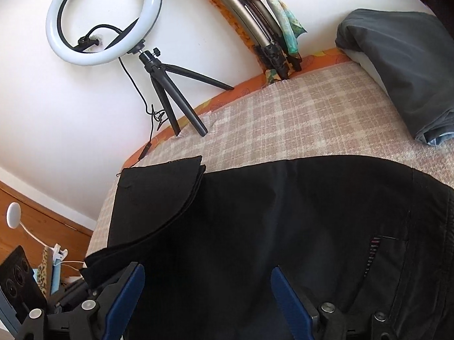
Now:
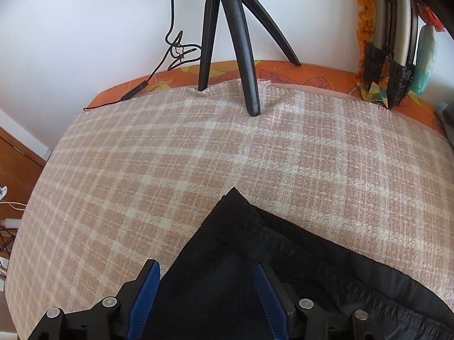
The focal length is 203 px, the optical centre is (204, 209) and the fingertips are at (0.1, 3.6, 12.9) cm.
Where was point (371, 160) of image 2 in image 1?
[270, 119]
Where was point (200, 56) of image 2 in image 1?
[167, 115]
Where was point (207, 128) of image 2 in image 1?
[182, 155]
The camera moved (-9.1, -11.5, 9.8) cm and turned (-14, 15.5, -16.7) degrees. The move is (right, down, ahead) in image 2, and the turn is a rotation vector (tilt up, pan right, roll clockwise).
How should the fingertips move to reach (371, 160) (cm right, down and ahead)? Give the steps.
Match in image 1: (270, 119)
Lens distortion: too large to triangulate
Estimated depth ≈ 13.7 cm
Right of the camera ≈ 15.7 cm
Down from the camera ≈ -4.6 cm
From the fingertips = (right, down, depth) − fingertips = (15.7, -4.6, 13.7) − (0.1, 3.6, 12.9) = (15.6, -8.2, 0.8) cm
Between the fingers? no
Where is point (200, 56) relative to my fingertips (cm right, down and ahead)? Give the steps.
Match in image 1: (167, 115)
Lens distortion: noticeable, but triangulation still works here
With the camera's turn undone = (167, 115) rotated by (14, -15.5, 16.7) degrees = (140, 16)
Shift in x = 140 − 200 = -60 px
Pixels from centre = 140 − 204 = -64 px
Depth = (focal length × move right − pixels from centre × move ahead) / shift = (203 × (-9.1) − (-64) × 9.8) / (-60) = (-1847.3 − (-627.2)) / (-60) = -1220.1 / (-60) = 20.3 cm
Right of the camera ≈ -0.5 cm
Down from the camera ≈ -19.4 cm
From the fingertips = (right, down, depth) − fingertips = (-0.5, -19.4, 20.3) − (0.1, 3.6, 12.9) = (-0.6, -23.0, 7.4) cm
Between the fingers? no
